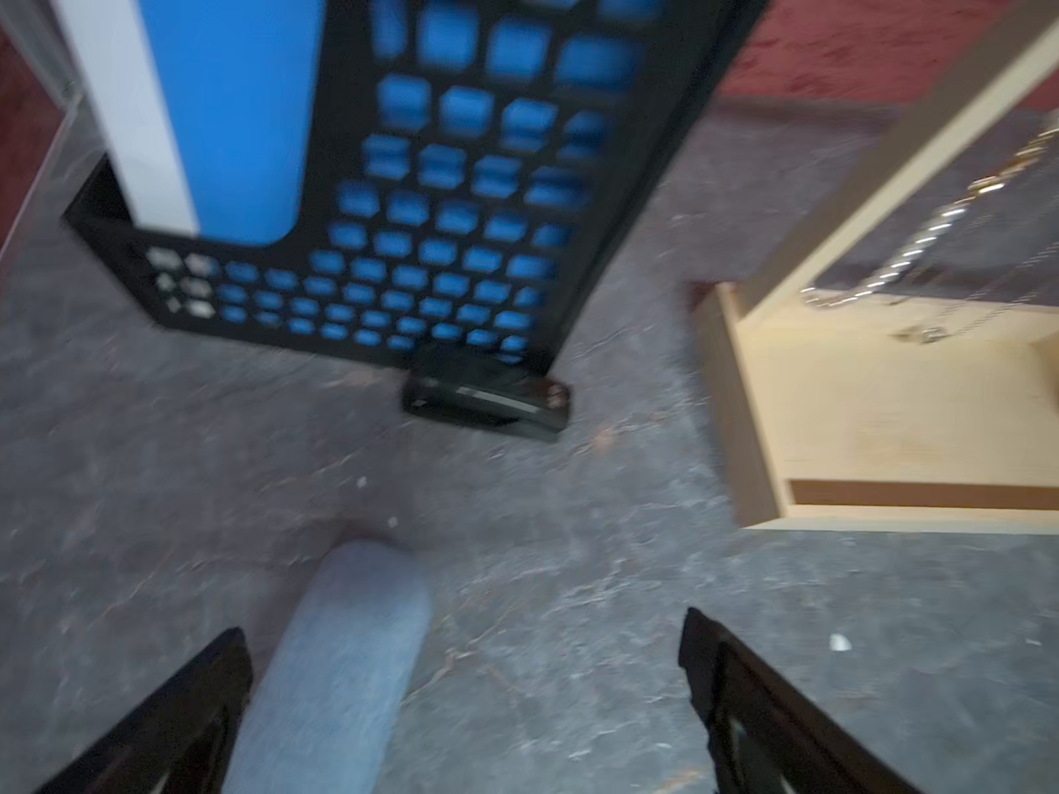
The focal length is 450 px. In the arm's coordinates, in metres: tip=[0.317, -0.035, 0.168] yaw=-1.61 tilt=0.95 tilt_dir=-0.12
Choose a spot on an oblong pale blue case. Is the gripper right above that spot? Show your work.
Oblong pale blue case: at (336, 673)
Spot straight below the gripper: (441, 643)
Error right in the picture ≈ -0.047 m
Error up in the picture ≈ -0.010 m
Picture right, in the arm's axes = (cos(yaw), sin(yaw)) = (cos(-1.61), sin(-1.61)) = (-0.039, -0.999)
Picture up, in the arm's axes = (-sin(yaw), cos(yaw)) = (0.999, -0.039)
Move = error right * picture right + error up * picture up = -0.047 * (-0.039, -0.999) + (-0.010) * (0.999, -0.039) = (-0.008, 0.047) m
Goal = tip + move = (0.317, -0.035) + (-0.008, 0.047) = (0.309, 0.012) m
Length of the move = sqrt((-0.008)^2 + 0.047^2) = 0.048 m
Lined up (within 0.02 m)? 0.048 >= 0.02, so no
